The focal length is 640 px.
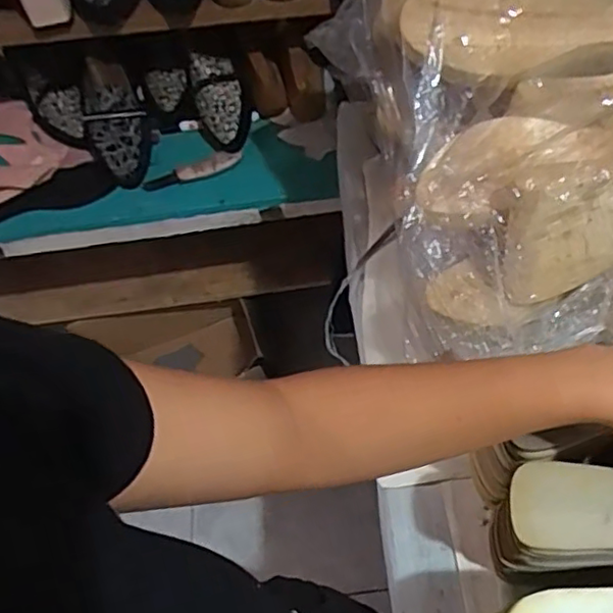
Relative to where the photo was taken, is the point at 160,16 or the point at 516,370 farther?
the point at 160,16

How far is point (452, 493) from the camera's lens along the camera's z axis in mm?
558

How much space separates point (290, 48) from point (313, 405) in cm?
79.6

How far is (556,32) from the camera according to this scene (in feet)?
1.637

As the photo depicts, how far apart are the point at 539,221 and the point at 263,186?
0.639m

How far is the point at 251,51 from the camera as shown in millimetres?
1043

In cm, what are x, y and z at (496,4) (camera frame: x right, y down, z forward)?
(15.0, -22.9, 50.8)

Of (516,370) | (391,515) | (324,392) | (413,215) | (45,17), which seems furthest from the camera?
(45,17)

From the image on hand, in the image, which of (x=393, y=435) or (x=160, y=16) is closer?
(x=393, y=435)

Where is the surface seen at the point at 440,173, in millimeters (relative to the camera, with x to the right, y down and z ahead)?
(104, -98, 490)

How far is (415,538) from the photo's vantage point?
54.2cm

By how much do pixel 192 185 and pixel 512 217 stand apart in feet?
2.183

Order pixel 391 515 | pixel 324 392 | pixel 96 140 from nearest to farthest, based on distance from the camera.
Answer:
pixel 324 392 → pixel 391 515 → pixel 96 140

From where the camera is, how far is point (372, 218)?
750 mm

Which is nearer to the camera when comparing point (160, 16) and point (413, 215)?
point (413, 215)

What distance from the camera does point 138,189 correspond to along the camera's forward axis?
103.9 centimetres

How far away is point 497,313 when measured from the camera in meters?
0.468

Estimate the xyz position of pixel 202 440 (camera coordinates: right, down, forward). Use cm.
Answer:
(-4.8, 6.6, 31.4)

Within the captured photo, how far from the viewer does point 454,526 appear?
541 millimetres

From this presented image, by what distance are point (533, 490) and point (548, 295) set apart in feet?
0.486

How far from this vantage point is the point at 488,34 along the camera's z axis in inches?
20.03

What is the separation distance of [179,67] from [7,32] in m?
0.232

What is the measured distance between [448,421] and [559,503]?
108mm
